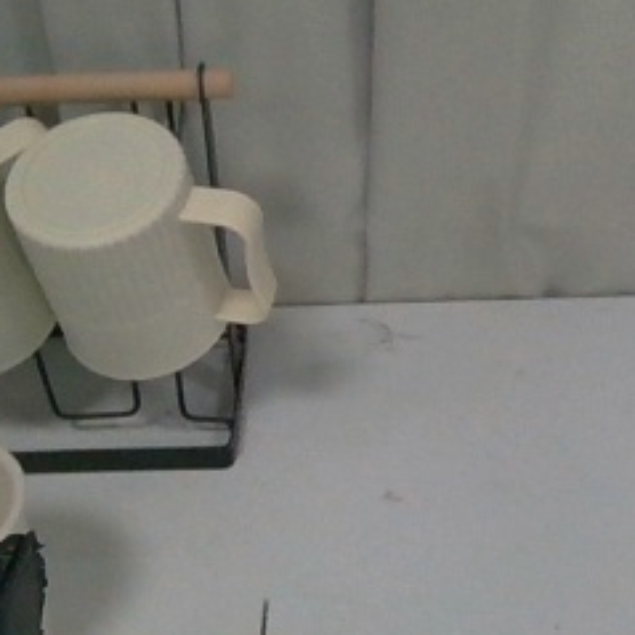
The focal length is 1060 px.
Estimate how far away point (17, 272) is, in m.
0.448
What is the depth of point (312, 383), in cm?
57.4
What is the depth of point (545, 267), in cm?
62.6
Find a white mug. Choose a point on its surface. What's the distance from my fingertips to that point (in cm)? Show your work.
Where the fingertips would meet: pixel (430, 540), depth ≈ 10.0 cm
White mug: pixel (112, 216), depth ≈ 41.6 cm
Forward = object depth - fingertip depth = 41.6 - 10.0 = 31.6 cm
Right of the fingertips ≈ -10.0 cm
Down from the fingertips ≈ -5.6 cm
Total distance = √(forward² + right² + down²) = √(31.6² + (-10.0)² + (-5.6)²) = 33.6 cm
